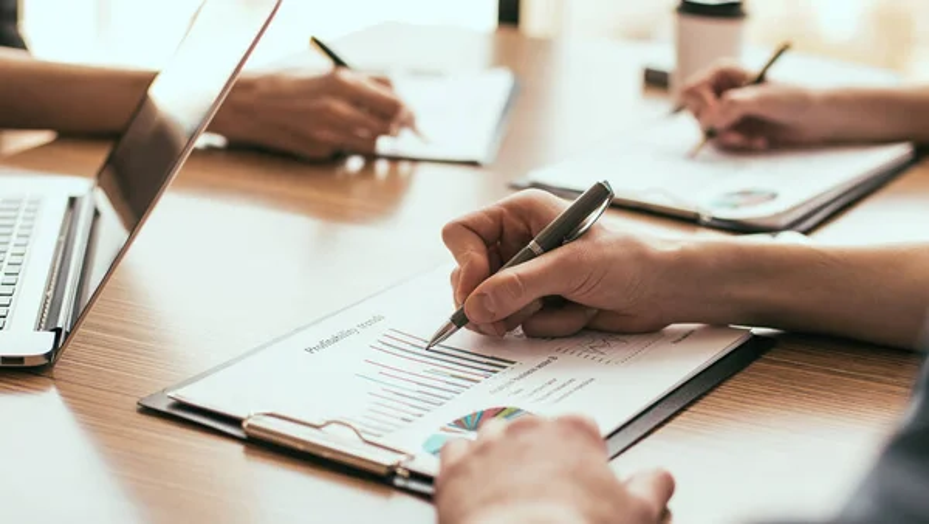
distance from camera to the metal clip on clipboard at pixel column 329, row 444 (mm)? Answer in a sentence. The metal clip on clipboard at pixel column 329, row 444 lies at roughly 1005 mm from the camera.
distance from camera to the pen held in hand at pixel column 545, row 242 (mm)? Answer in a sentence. The pen held in hand at pixel column 545, row 242 lies at roughly 1135 mm from the camera.
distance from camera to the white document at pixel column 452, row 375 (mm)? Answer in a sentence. The white document at pixel column 452, row 375 lies at roughly 1088 mm from the camera.
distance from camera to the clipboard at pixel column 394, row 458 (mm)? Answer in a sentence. The clipboard at pixel column 394, row 458 lies at roughly 991 mm from the camera.
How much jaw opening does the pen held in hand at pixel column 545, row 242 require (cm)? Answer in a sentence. A grasp on the pen held in hand at pixel column 545, row 242 requires a jaw opening of about 1.1 cm.
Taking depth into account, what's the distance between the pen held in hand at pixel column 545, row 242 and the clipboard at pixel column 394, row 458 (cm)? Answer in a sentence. The estimated distance from the clipboard at pixel column 394, row 458 to the pen held in hand at pixel column 545, row 242 is 19.5 cm.
